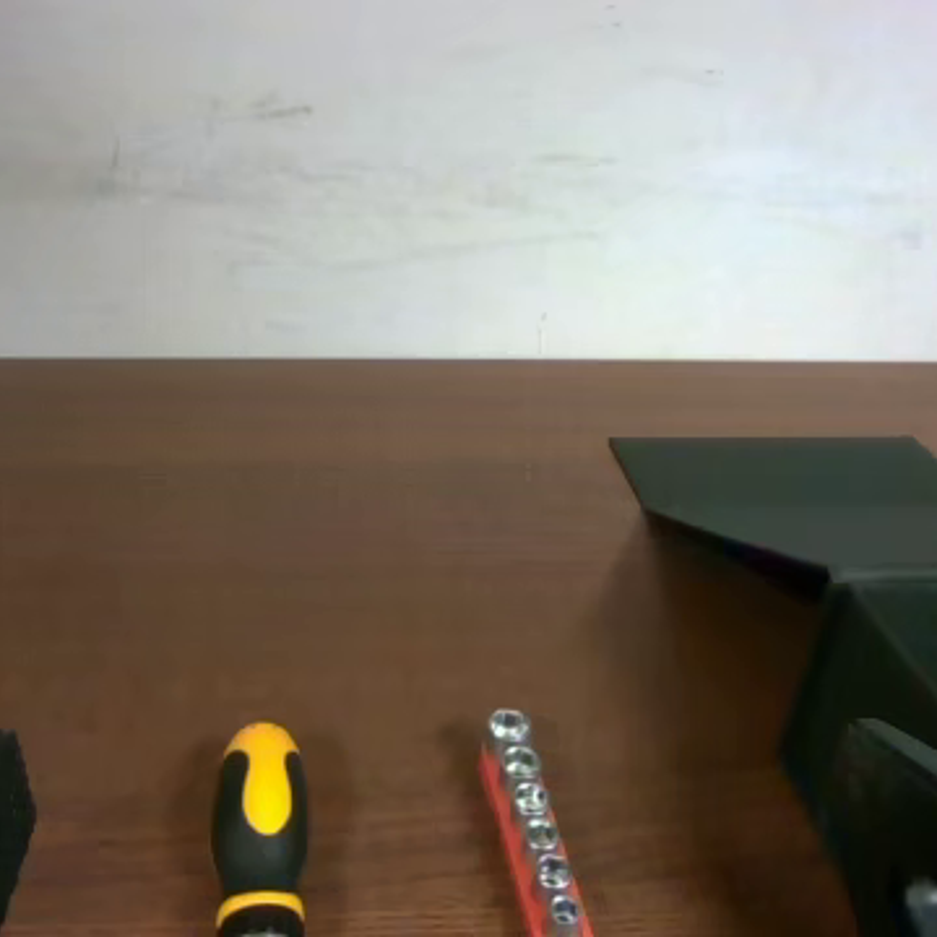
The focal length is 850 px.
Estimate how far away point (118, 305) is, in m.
0.581
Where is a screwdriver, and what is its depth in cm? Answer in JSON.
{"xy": [261, 815], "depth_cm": 25.0}
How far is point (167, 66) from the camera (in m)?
0.510
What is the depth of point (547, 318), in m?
0.618
